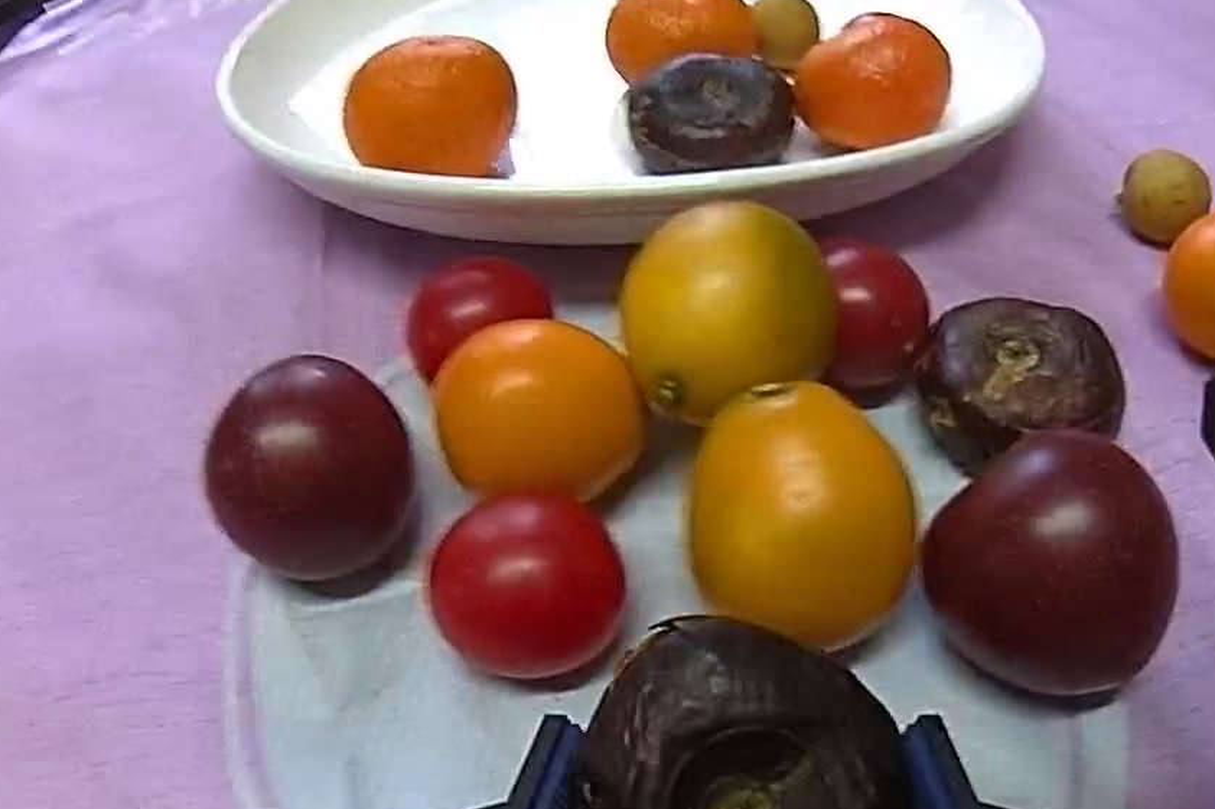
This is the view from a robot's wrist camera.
Input: In a depth visualization where nearer surfaces are drawn brighter, which would appear brighter, the yellow-green fruit located at x=1165, y=188 or the red tomato located at x=523, y=578?
Output: the red tomato
Input: After spinning the image a full circle, would the yellow-green fruit located at x=1165, y=188 lie left or right of centre?
Output: right
Input: When shrinking the frame from the right edge only, which survives the crop longest, the yellow-green fruit located at x=1165, y=188 or the red tomato located at x=523, y=578?
Output: the red tomato
Input: If the two objects were actually the same size, which would look bigger in the image, the yellow-green fruit located at x=1165, y=188 or the red tomato located at x=523, y=578?
Output: the red tomato
